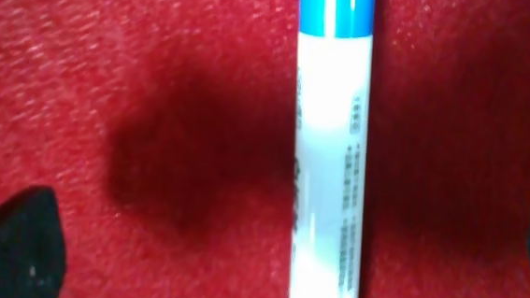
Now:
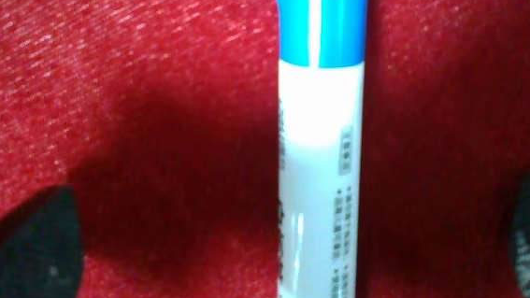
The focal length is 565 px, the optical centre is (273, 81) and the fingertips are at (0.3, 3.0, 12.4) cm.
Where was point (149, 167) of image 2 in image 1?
[179, 131]
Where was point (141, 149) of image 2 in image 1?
[172, 114]
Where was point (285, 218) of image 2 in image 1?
[301, 173]
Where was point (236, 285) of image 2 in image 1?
[253, 240]
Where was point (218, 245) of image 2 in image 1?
[238, 203]
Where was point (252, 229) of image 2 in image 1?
[269, 189]
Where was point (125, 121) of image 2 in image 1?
[159, 89]
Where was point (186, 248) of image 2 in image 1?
[210, 205]
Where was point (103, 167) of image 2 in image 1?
[138, 131]
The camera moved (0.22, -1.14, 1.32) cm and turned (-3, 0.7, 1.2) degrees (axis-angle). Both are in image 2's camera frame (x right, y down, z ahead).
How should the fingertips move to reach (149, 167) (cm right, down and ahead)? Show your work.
In image 1: (179, 131)
Lens distortion: small
Without the rotation = (179, 131) rotated by (3, -0.7, -1.2) degrees = (173, 103)
Disparity in y = 103 - 167 = -64 px
Pixels from centre = 103 - 81 = 22 px
Depth = (focal length * move down - pixels from centre * move ahead) / disparity = (565 * (-1.14) - 22 * 1.32) / (-64) = (-644.1 - 29.04) / (-64) = -673.14 / (-64) = 10.5 cm
Right of the camera = (x - centre x) * depth / focal length = (149 - 273) * 10.5 / 565 = -2.3 cm
Down from the camera = (y - centre y) * depth / focal length = (167 - 81) * 10.5 / 565 = 1.6 cm
From the fingertips = (right, down, depth) - fingertips = (-2.3, 1.6, 10.5) - (0.3, 3.0, 12.4) = (-2.6, -1.4, -1.9) cm
Between the fingers? no
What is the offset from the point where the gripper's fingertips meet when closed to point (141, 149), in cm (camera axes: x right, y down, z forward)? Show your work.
In image 1: (172, 114)
Lens distortion: small
Without the rotation = (172, 114) rotated by (3, -0.7, -1.2) degrees = (165, 87)
Disparity in y = 87 - 149 = -62 px
Pixels from centre = 87 - 81 = 6 px
Depth = (focal length * move down - pixels from centre * move ahead) / disparity = (565 * (-1.14) - 6 * 1.32) / (-62) = (-644.1 - 7.92) / (-62) = -652.02 / (-62) = 10.5 cm
Right of the camera = (x - centre x) * depth / focal length = (141 - 273) * 10.5 / 565 = -2.5 cm
Down from the camera = (y - centre y) * depth / focal length = (149 - 81) * 10.5 / 565 = 1.3 cm
From the fingertips = (right, down, depth) - fingertips = (-2.5, 1.3, 10.5) - (0.3, 3.0, 12.4) = (-2.8, -1.7, -1.9) cm
Between the fingers? no
